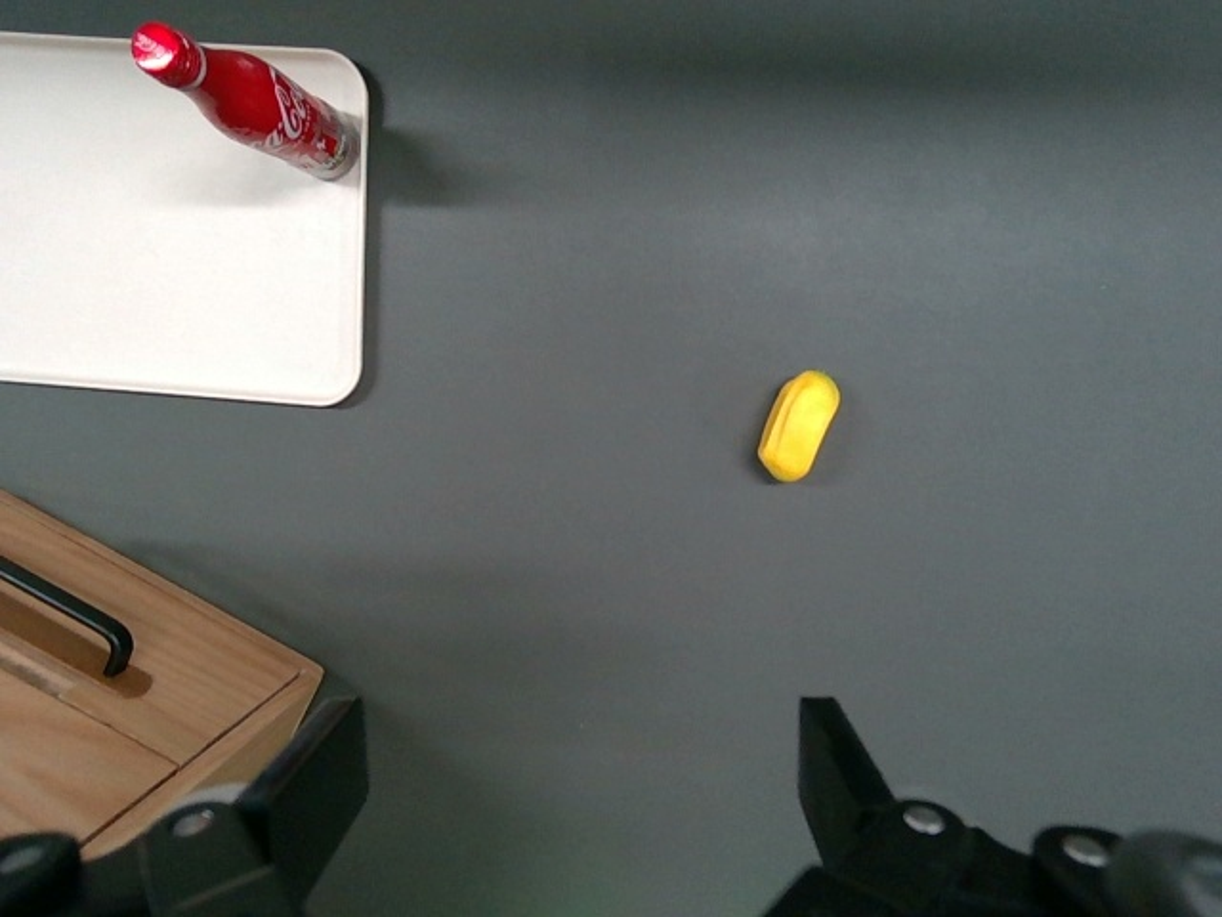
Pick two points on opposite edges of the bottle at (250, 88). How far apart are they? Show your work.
Real span ≈ 4.9 cm
Edges: (222, 130), (267, 64)
Span in pixels = sqrt((267 - 222)^2 + (130 - 64)^2) = 80 px
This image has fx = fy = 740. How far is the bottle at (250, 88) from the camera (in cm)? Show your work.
Distance = focal length * real span / span in pixels = 740 * 4.9 / 80 = 45.3 cm
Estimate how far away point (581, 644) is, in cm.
60.8
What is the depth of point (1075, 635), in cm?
58.2
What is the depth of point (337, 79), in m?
0.552
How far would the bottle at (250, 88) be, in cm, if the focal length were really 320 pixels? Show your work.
Distance = focal length * real span / span in pixels = 320 * 4.9 / 80 = 19.6 cm
